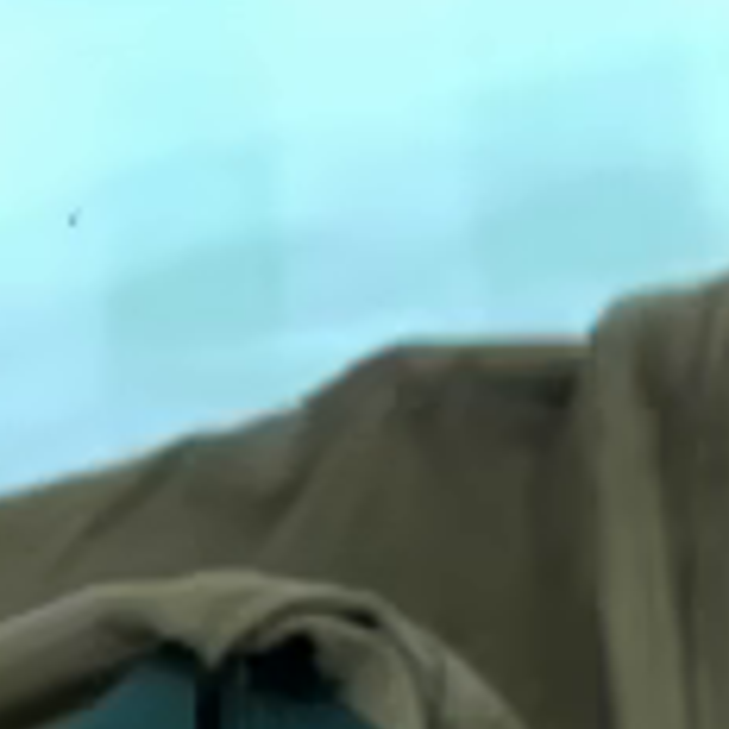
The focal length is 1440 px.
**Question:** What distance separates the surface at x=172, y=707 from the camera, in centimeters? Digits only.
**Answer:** 16.2

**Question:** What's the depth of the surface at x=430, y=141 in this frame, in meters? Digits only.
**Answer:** 0.278

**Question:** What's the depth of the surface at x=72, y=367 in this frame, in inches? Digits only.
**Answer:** 11.6

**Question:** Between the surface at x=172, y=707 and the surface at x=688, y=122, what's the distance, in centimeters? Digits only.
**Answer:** 15.2

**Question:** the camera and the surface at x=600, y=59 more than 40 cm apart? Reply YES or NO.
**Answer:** NO.

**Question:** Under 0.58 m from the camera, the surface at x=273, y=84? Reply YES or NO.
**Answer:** YES.

